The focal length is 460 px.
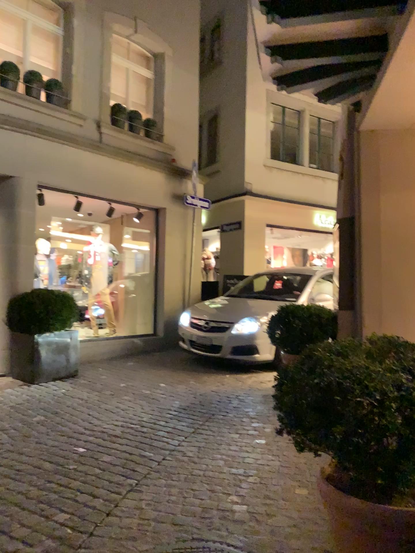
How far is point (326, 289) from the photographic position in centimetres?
493

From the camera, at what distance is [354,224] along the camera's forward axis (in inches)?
184

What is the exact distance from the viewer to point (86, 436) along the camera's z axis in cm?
368

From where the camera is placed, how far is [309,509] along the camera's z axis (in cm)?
254

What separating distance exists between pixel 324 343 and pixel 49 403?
3490 millimetres

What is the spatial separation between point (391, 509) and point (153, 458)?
6.48 ft

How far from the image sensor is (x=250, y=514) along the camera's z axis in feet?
8.22

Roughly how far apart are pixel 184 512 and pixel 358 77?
3351 mm

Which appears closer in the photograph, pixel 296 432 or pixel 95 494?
pixel 296 432

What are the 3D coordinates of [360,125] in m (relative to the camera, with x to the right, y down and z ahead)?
(1.52, -1.43, 4.53)

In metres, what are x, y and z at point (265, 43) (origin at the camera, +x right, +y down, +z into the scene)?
(0.43, -1.67, 3.36)

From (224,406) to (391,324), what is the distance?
72.1 inches

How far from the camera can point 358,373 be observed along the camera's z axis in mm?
1687

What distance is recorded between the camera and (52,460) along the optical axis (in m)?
3.20

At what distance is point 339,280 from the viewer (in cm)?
471

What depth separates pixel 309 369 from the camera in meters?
2.08

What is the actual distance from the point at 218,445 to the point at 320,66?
302cm

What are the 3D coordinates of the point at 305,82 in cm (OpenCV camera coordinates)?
(83, -160, 389)

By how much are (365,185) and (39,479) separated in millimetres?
3911
